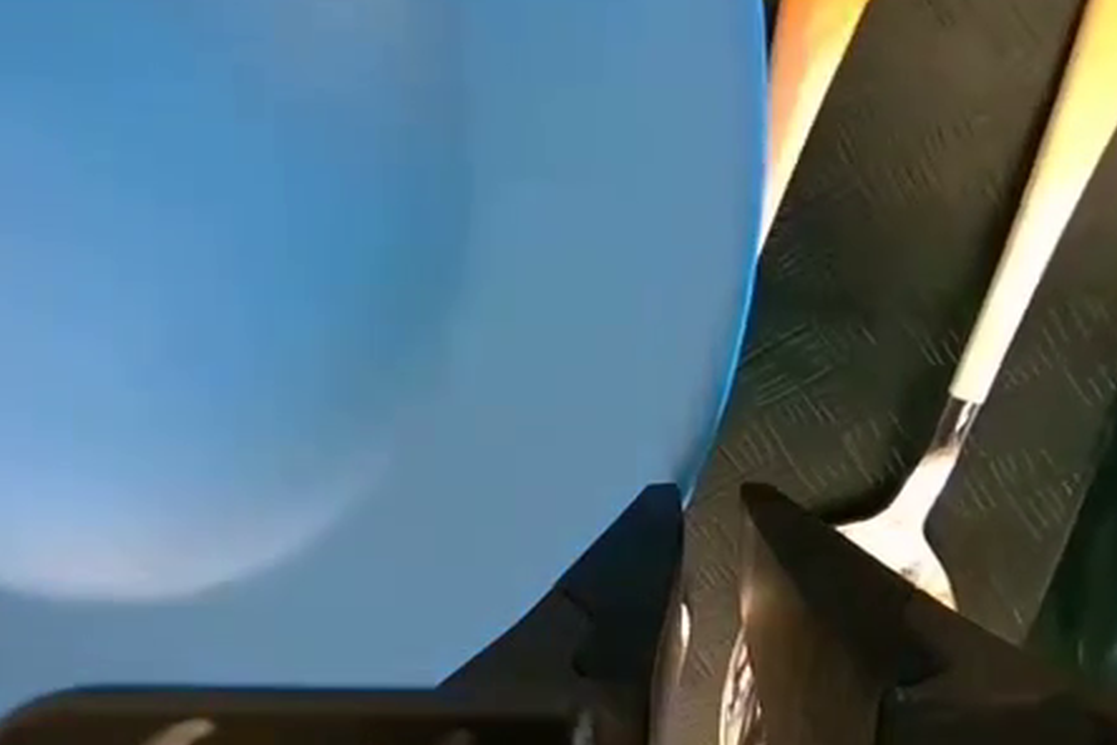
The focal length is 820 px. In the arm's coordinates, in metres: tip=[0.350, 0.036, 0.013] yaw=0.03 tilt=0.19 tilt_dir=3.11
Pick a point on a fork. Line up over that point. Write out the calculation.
Fork: pixel (919, 507)
Going straight down, the gripper lands at: (731, 459)
Gap right in the picture ≈ 0.030 m
Gap up in the picture ≈ -0.006 m
Picture right, in the arm's axes = (cos(yaw), sin(yaw)) = (cos(0.03), sin(0.03)) = (1.000, 0.030)
Picture up, in the arm's axes = (-sin(yaw), cos(yaw)) = (-0.030, 1.000)
Move = gap right × picture right + gap up × picture up = 0.030 × (1.000, 0.030) + (-0.006) × (-0.030, 1.000) = (0.030, -0.005) m
New position = tip + move = (0.350, 0.036) + (0.030, -0.005) = (0.380, 0.031) m
Distance to move = √(0.030² + (-0.005)²) = 0.030 m
Lined up before moving (within 0.02 m)? 0.030 ≥ 0.02, so no
